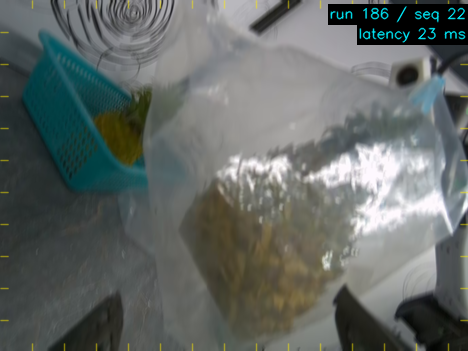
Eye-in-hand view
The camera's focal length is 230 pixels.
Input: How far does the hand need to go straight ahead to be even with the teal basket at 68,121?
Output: approx. 29.0 centimeters
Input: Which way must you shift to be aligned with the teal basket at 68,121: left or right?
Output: left
